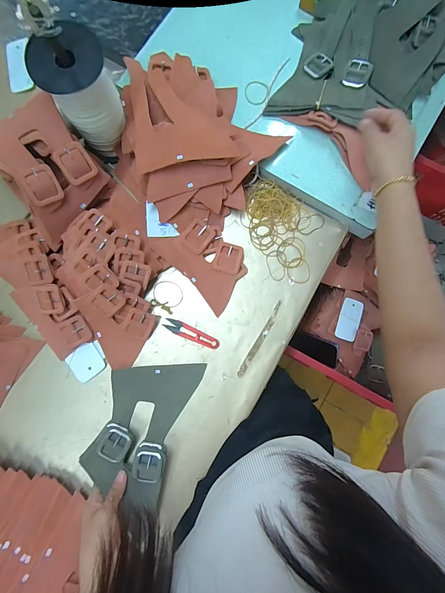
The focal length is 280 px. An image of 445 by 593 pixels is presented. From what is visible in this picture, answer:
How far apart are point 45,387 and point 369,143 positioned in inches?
24.99

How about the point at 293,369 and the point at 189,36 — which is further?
the point at 293,369

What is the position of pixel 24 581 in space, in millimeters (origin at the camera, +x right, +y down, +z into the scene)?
(-277, 398, 389)

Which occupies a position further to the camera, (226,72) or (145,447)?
(226,72)

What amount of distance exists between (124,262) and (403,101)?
21.94 inches

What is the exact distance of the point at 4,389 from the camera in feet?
1.538

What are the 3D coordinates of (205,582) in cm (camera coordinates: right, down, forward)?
(-1.3, 22.2, 21.6)

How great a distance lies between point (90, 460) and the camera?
446 mm

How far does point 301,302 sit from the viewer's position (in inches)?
19.19

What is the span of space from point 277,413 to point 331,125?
50.3cm

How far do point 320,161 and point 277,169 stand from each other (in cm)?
7.8

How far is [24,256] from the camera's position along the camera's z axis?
0.455 metres

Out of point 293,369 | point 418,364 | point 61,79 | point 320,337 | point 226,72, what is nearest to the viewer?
point 418,364

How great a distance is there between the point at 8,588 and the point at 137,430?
251 millimetres

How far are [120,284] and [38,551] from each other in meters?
0.404

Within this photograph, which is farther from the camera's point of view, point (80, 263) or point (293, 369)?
point (293, 369)

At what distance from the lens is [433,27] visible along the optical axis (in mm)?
449

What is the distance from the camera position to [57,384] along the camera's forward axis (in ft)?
1.573

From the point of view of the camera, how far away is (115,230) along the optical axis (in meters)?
0.472

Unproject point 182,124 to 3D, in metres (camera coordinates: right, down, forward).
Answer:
(-0.062, -0.263, 0.426)

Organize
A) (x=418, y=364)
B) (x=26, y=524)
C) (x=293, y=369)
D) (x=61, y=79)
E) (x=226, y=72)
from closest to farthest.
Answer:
1. (x=418, y=364)
2. (x=61, y=79)
3. (x=26, y=524)
4. (x=226, y=72)
5. (x=293, y=369)

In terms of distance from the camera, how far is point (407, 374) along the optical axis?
0.322 metres

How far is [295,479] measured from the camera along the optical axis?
234 mm
